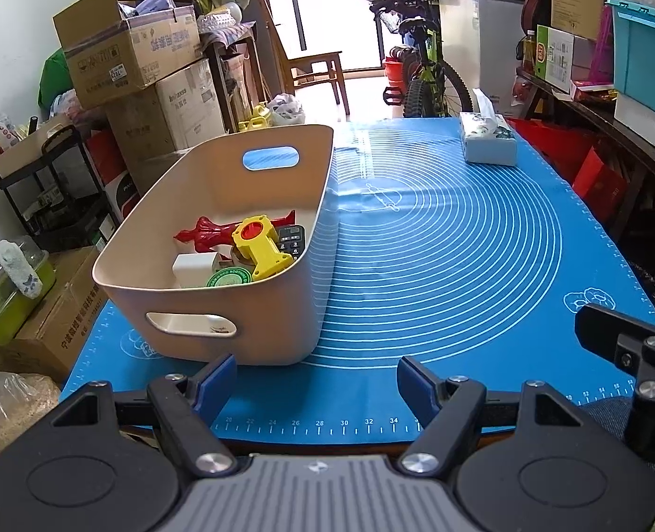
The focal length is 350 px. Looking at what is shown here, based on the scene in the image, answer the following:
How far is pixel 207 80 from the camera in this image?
1.190m

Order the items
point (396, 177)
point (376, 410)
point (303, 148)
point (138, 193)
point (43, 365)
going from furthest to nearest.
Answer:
point (138, 193), point (43, 365), point (396, 177), point (303, 148), point (376, 410)

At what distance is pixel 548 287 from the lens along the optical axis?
328 millimetres

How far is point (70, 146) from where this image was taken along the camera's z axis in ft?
2.816

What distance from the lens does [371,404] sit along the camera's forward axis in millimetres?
269

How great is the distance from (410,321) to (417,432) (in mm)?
112

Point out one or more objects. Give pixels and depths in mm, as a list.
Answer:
- beige bin [304, 308]: 262 mm

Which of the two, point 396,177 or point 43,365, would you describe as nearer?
point 396,177

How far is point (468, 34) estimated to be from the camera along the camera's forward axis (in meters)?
1.333

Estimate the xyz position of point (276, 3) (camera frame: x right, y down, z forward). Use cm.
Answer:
(-43.1, -233.0, 244.7)

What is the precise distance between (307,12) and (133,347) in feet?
10.701

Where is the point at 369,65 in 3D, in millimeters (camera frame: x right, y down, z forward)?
(408, -1904, 2931)

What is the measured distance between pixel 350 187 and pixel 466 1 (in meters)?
1.469

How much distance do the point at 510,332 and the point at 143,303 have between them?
32.3cm

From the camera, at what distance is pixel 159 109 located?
0.942 m

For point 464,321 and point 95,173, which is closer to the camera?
point 464,321

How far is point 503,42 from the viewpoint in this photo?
1189mm

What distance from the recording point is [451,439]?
2.54 inches
